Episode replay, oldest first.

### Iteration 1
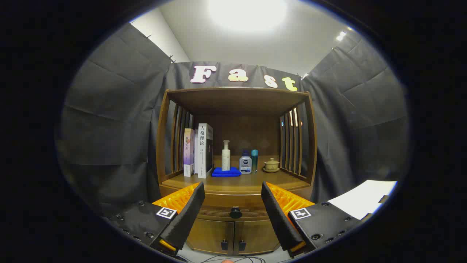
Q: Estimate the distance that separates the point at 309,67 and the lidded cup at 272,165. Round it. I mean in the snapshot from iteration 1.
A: About 238 centimeters, straight-line.

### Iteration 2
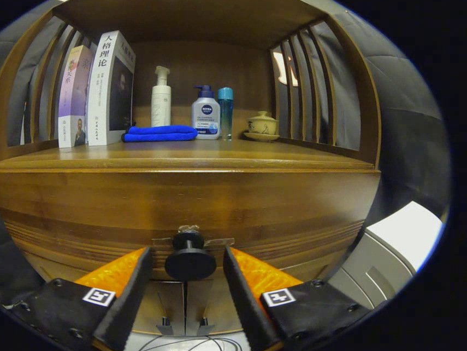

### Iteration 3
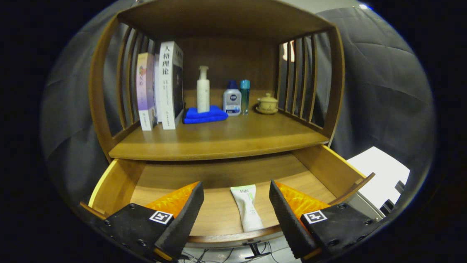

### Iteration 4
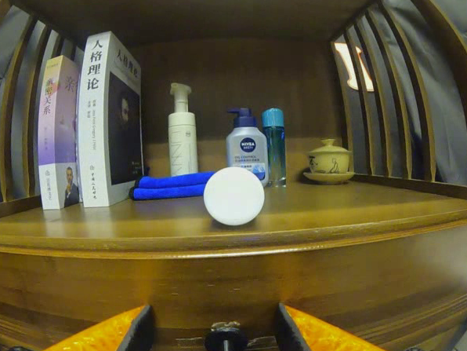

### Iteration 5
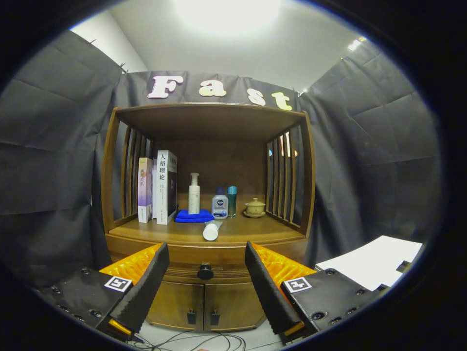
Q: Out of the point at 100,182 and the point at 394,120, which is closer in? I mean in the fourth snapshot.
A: The point at 100,182 is the nearer one.
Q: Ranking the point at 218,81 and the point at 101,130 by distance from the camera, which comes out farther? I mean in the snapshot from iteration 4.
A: The point at 218,81, it's more distant.
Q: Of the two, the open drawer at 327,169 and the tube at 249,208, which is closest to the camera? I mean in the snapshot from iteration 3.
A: Closer: the tube
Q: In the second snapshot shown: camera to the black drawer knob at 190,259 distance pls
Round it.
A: 11 centimeters.
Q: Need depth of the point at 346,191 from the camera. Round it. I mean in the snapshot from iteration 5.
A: Maybe 93 centimeters.
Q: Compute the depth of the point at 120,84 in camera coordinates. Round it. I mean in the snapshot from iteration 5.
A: Its depth is about 90 centimeters.
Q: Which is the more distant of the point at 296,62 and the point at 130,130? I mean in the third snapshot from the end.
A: The point at 296,62 is farther.
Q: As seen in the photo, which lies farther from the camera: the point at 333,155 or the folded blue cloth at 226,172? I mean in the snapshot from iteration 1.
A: the point at 333,155
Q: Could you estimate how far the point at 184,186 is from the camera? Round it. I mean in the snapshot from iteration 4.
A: Roughly 32 centimeters.
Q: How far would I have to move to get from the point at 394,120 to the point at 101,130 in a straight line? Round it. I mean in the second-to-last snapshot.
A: approx 41 centimeters
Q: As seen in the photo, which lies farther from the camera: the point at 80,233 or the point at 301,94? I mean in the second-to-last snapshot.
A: The point at 301,94 is more distant.
